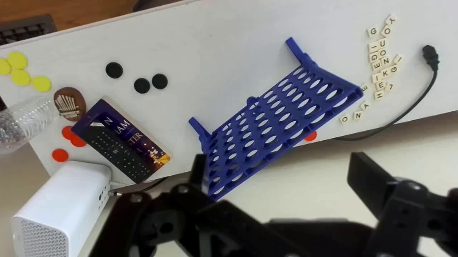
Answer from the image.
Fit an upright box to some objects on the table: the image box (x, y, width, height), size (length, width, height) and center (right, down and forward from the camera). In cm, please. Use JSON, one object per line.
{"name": "brown oval object", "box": [53, 87, 33, 35], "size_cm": [6.7, 4.8, 2.6], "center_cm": [-32.0, -5.1, 54.0]}
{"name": "dark blue book", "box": [71, 97, 99, 80], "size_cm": [18.8, 10.2, 5.4], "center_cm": [-22.3, 2.9, 56.6]}

